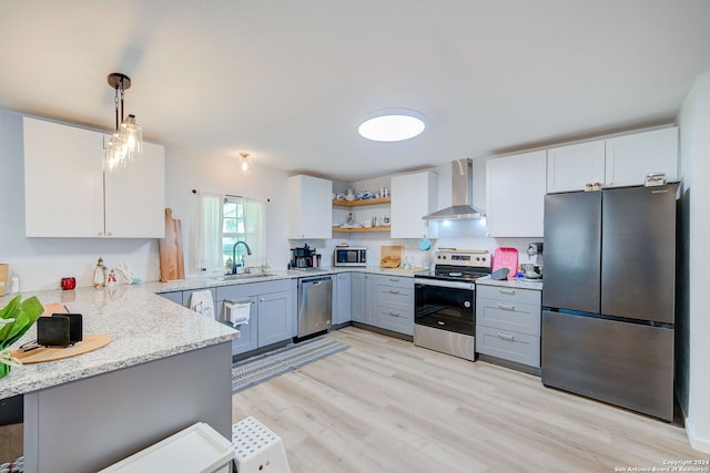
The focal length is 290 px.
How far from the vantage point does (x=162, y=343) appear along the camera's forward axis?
119 cm

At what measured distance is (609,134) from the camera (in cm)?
286

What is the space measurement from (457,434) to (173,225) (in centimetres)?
330

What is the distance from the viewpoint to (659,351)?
2164mm

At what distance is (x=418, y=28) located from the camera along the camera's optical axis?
1.45 m

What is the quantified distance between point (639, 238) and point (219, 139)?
3.81 meters

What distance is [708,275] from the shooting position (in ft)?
6.10

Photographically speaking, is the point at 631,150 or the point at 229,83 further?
the point at 631,150

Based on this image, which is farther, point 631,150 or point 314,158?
point 314,158

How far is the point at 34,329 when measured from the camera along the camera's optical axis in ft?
4.68

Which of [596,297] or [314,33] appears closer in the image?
[314,33]

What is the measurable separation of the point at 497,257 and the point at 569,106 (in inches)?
71.4

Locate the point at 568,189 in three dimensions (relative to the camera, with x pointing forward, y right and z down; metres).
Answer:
(2.86, 2.09, -0.46)

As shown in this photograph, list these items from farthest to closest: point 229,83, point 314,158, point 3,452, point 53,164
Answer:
point 314,158 > point 53,164 > point 229,83 > point 3,452

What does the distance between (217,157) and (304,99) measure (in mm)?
1984

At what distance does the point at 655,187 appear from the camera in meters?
2.18

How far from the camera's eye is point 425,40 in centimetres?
153

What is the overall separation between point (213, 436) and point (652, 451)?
260 centimetres

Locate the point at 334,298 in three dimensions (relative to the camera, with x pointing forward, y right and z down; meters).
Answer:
(4.12, -0.29, 0.88)

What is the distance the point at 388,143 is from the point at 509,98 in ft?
4.23

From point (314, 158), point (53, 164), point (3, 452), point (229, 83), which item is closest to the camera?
point (3, 452)

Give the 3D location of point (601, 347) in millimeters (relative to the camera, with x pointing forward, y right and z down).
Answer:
(2377, 2013, 905)

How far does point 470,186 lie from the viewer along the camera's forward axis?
12.5 feet
